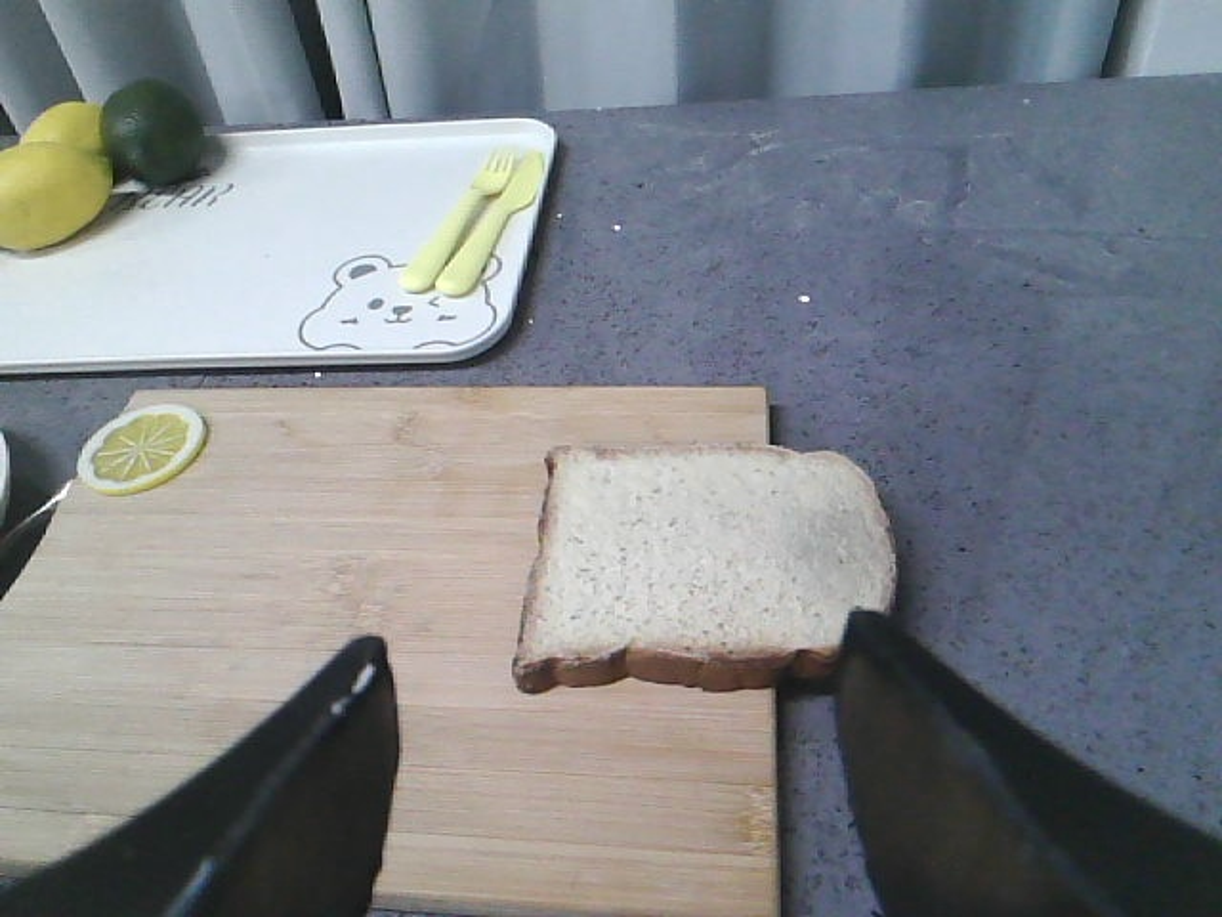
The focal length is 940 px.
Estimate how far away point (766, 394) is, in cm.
45.0
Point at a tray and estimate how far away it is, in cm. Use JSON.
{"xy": [256, 262], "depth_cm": 59.5}
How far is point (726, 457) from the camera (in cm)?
39.5
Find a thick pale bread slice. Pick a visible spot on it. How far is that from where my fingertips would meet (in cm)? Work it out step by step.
Where the fingertips would meet: at (629, 694), depth: about 11.7 cm
Thick pale bread slice: at (711, 568), depth: about 35.7 cm
Ahead = object depth - fingertip depth = 35.7 - 11.7 = 24.0 cm
Right of the fingertips: about 3.7 cm
Down from the fingertips: about 1.8 cm
Distance = sqrt(ahead^2 + right^2 + down^2) = sqrt(24.0^2 + 3.7^2 + 1.8^2) = 24.4 cm
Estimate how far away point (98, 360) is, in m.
0.519
